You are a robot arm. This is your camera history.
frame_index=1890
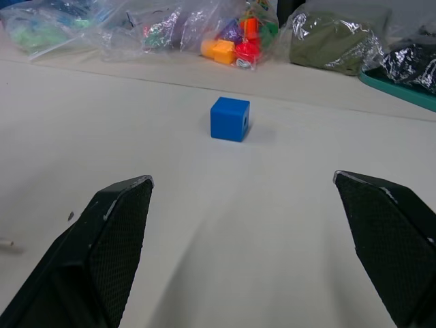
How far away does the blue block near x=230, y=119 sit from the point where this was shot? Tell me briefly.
0.224 meters or so.

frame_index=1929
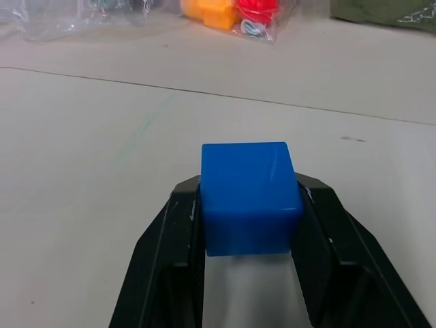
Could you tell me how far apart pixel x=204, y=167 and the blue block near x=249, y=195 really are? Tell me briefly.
About 0.018 meters.

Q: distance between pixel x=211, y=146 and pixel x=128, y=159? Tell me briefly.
Straight line: 0.067 meters.

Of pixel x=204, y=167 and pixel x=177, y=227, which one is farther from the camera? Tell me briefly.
That's pixel x=204, y=167.

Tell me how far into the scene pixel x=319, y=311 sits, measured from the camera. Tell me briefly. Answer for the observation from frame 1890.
The camera is 0.111 meters from pixel x=319, y=311.

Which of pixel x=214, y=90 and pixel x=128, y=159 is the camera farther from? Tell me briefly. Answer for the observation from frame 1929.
Pixel x=214, y=90 is the farther one.

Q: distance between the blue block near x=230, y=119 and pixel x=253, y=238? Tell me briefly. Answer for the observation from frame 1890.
About 0.109 meters apart.

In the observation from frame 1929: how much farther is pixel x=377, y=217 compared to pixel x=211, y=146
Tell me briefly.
Something like 0.021 meters.

